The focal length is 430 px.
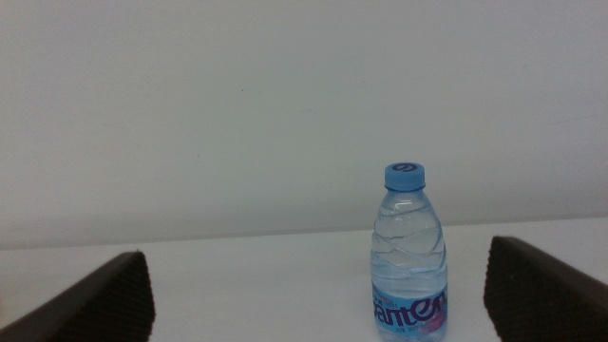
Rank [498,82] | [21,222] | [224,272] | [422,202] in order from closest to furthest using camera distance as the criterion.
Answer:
[422,202] < [224,272] < [498,82] < [21,222]

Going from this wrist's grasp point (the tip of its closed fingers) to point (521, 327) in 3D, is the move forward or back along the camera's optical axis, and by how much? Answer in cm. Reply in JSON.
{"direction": "back", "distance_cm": 1.8}

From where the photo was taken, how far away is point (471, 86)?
0.581 meters

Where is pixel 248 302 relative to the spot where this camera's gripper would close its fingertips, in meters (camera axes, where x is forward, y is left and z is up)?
(0.350, 0.061, -0.109)

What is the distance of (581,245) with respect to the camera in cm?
51.2

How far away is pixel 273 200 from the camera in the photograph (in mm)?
653

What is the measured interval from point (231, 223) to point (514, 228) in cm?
40.0

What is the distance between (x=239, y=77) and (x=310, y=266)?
27.2 centimetres

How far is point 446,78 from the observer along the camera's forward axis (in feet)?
1.898

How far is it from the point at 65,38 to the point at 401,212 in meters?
0.514

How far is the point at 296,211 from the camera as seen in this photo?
0.657 metres

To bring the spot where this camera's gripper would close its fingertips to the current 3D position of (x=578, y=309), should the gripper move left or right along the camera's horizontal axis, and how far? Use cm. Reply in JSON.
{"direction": "right", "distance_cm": 4.8}

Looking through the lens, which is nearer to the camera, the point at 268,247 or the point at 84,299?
the point at 84,299

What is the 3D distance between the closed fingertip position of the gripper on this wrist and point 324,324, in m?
0.331

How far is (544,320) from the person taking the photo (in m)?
0.092

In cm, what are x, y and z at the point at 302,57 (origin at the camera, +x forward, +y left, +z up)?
(57.9, -0.7, 15.6)

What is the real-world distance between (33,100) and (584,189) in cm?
80.1

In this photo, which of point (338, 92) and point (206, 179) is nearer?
point (338, 92)

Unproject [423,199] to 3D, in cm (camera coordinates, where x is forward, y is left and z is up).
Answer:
(34.1, -10.0, -2.1)

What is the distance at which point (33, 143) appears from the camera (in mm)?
638

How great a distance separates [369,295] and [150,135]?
383mm

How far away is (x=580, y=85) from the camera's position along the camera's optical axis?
57.3cm

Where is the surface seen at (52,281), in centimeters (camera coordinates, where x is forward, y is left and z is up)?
(54.4, 30.9, -13.7)

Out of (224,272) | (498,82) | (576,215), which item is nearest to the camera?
(224,272)

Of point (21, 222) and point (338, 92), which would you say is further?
point (21, 222)

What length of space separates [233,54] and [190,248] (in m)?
0.273

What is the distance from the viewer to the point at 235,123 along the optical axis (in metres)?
0.615
